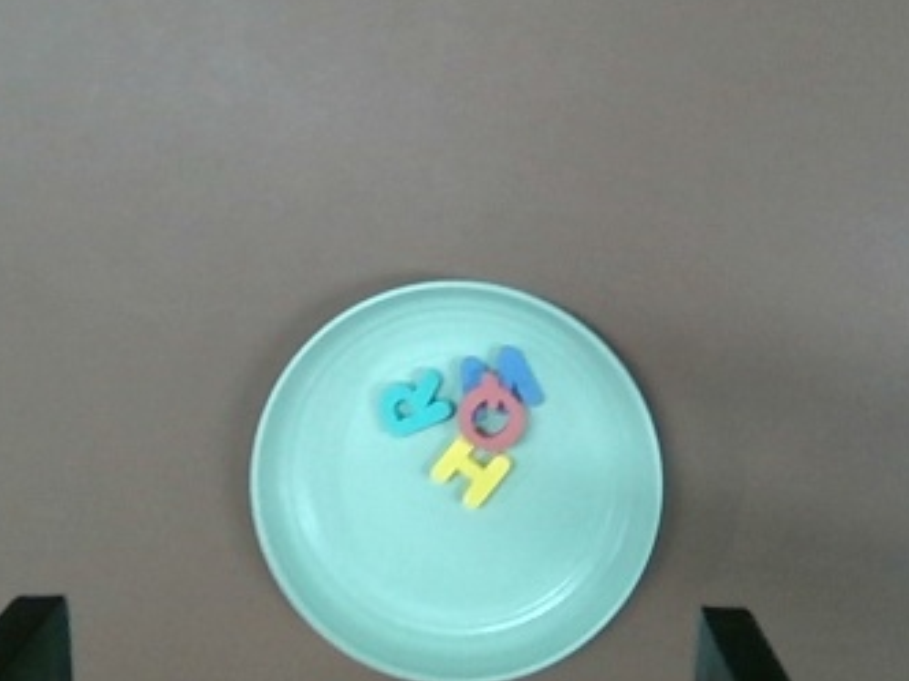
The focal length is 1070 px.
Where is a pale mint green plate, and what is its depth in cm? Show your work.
Pixel: (433, 589)
Edge pixels: (253, 484), (661, 484)
Span in pixels = 661 − 253 = 408 px
Actual span ≈ 19.9 cm
Depth = focal length × actual span ÷ span in pixels = 1070 × 19.9 ÷ 408 = 52.2 cm
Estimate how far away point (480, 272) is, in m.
0.54
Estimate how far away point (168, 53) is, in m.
0.54
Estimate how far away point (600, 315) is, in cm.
53.4
